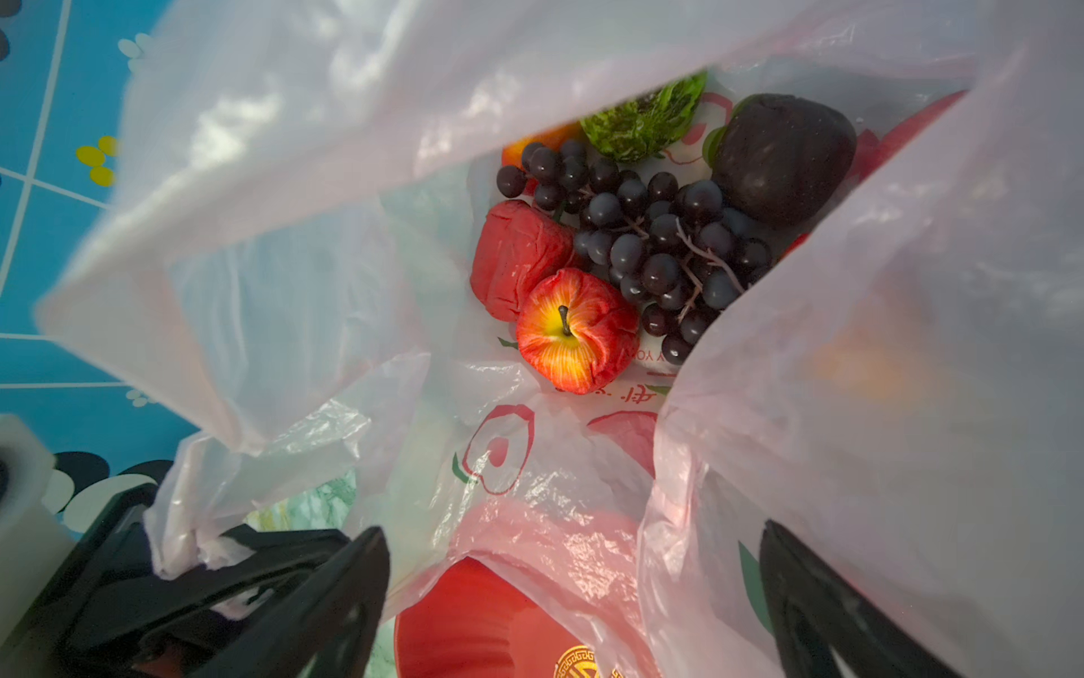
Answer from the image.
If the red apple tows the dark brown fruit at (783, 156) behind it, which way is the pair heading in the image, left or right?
Left

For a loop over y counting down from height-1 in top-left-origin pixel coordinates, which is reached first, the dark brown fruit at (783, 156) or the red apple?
The red apple

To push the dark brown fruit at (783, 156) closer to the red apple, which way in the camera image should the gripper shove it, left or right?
Left

